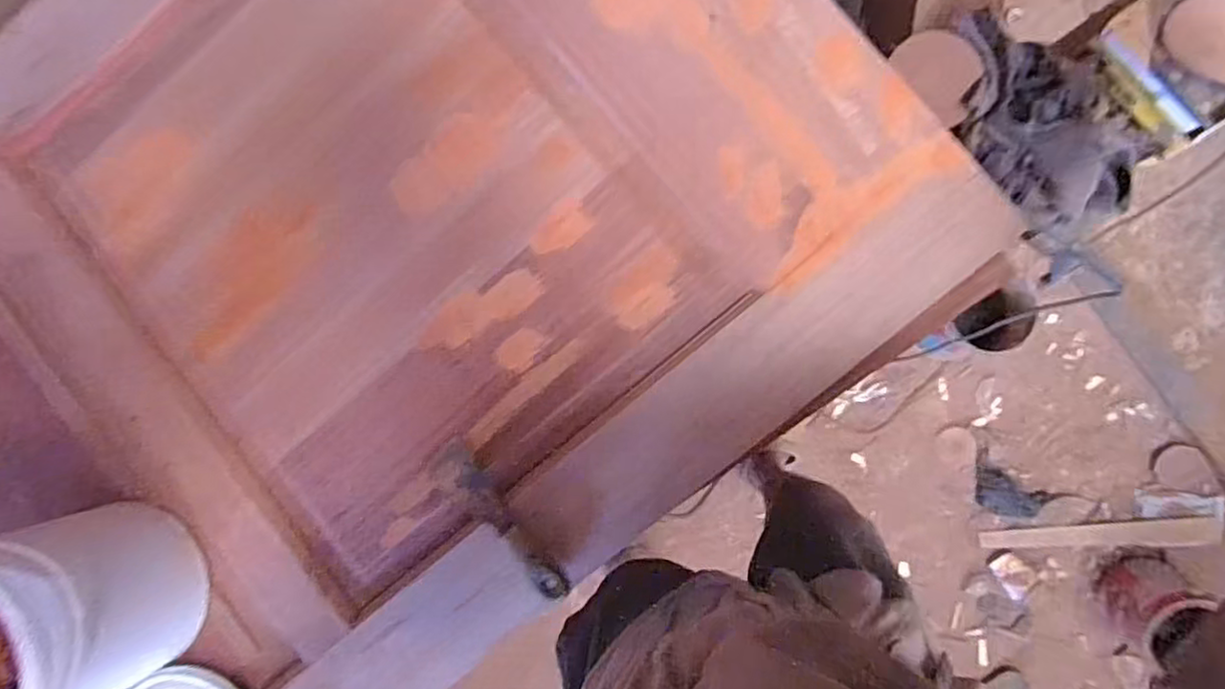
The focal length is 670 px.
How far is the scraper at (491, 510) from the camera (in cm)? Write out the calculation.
Edges: (440, 449), (556, 600)
Real size ≈ 17.9 cm
Apparent size = √((556 − 440)² + (600 − 449)²) = 190 px
Depth = focal length × real size / apparent size = 670 × 17.9 / 190 = 63.1 cm
